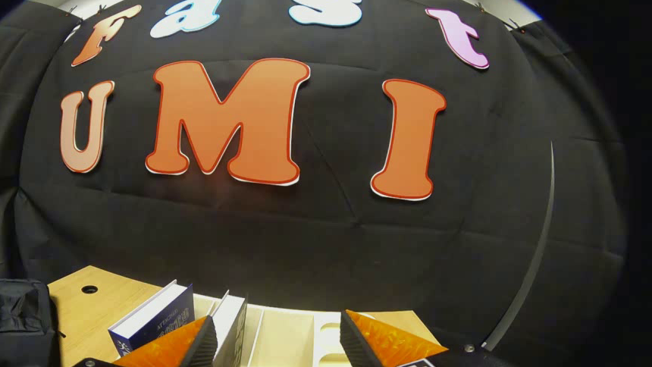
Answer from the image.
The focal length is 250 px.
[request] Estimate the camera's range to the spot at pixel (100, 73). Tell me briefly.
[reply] I'd estimate 40.3 centimeters.
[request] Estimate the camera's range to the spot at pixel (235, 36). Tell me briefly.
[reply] I'd estimate 45.7 centimeters.
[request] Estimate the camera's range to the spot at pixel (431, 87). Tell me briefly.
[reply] I'd estimate 51.8 centimeters.
